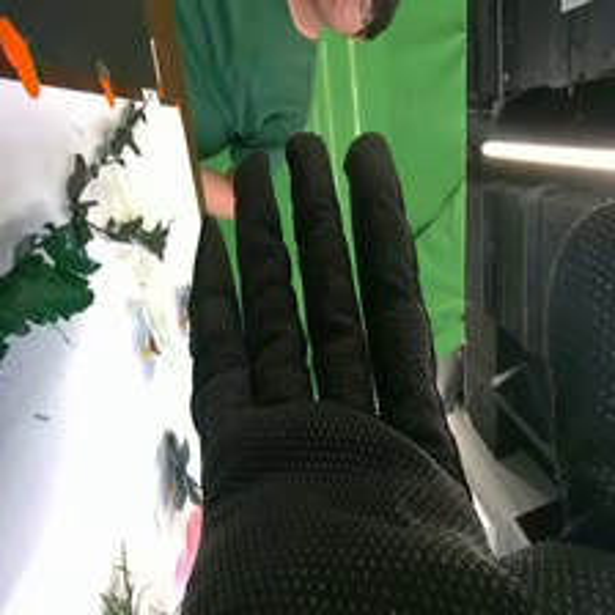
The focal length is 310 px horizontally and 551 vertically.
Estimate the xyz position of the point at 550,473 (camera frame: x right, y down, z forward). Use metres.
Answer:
(1.544, 0.611, 1.979)

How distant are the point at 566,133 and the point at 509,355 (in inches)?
30.44

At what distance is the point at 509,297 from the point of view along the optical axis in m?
1.809

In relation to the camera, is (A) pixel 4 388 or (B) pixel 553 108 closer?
(A) pixel 4 388

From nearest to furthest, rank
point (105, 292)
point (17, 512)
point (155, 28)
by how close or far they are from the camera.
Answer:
point (17, 512)
point (105, 292)
point (155, 28)

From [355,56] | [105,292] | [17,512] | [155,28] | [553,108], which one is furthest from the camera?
[553,108]

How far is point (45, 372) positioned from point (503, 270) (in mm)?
2095

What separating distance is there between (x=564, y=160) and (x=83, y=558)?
1867 millimetres

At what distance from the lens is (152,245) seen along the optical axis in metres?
0.260

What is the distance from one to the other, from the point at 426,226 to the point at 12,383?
4.193 feet

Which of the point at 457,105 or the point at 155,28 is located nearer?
the point at 155,28

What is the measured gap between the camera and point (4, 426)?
0.122m

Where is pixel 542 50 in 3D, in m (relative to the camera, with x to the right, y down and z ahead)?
(1.135, -0.702, 1.507)

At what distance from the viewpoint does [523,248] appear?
167.6 cm

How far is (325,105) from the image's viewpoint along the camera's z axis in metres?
1.129

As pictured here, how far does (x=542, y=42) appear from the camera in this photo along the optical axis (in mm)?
1500

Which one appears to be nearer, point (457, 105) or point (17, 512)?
point (17, 512)

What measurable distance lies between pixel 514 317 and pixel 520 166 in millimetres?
486

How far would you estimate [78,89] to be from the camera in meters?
0.193

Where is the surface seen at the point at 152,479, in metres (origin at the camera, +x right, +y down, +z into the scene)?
(-0.111, 0.069, 0.217)

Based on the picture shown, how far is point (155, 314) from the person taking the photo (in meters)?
0.252

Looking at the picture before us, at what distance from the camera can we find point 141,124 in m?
0.274

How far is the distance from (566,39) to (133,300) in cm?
188.6
